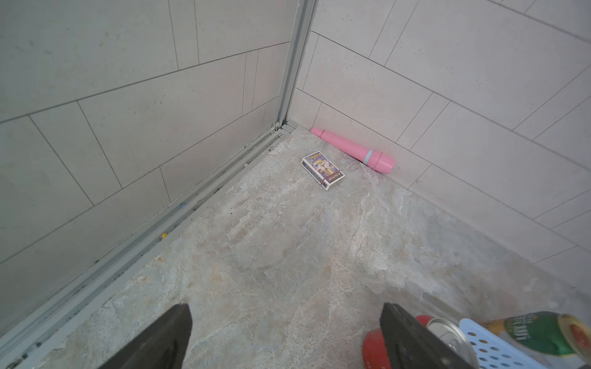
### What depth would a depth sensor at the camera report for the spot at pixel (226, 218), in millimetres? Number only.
340

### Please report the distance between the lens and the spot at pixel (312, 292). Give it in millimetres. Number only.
304

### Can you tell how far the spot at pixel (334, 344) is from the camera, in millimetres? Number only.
271

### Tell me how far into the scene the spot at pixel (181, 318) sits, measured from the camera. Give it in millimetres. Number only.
85

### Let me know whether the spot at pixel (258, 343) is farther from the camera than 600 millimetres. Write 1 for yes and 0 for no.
0

